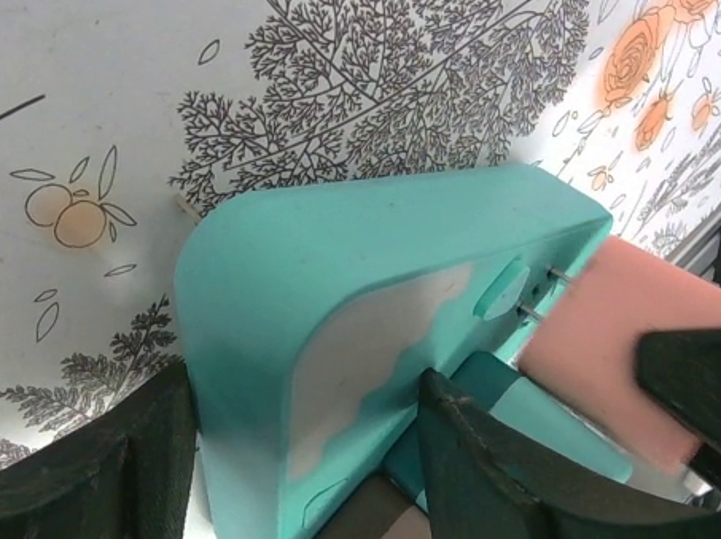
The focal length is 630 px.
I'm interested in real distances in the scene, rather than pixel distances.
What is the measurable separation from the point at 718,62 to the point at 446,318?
7.53 inches

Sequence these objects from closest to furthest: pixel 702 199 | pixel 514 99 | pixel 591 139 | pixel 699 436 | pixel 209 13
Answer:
pixel 209 13 → pixel 699 436 → pixel 514 99 → pixel 591 139 → pixel 702 199

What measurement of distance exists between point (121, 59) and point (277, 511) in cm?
9.4

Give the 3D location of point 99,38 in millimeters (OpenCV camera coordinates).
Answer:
(-44, -39, 103)

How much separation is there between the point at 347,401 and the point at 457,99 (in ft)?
0.294

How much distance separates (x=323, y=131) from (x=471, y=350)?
6.5 cm

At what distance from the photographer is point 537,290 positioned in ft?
0.546

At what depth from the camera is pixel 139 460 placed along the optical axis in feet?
0.305

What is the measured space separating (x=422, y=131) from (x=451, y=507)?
9.7 cm

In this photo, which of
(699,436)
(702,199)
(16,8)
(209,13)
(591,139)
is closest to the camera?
(16,8)

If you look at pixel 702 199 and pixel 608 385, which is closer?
pixel 608 385

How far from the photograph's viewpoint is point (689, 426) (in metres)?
0.139

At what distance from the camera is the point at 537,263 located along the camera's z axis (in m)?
0.155

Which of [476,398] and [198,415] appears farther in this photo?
[476,398]

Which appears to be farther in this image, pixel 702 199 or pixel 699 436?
pixel 702 199

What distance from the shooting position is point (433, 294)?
12.0 cm

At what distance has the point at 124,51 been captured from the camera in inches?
4.22

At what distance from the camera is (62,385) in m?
0.130

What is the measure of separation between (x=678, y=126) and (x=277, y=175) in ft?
0.619

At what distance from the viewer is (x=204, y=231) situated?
0.372ft

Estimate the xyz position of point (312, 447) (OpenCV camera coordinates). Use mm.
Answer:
(-9, 35, 121)

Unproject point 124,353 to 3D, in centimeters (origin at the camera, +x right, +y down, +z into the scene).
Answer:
(-5.4, 1.9, 13.7)

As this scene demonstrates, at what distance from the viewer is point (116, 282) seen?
12.7 centimetres
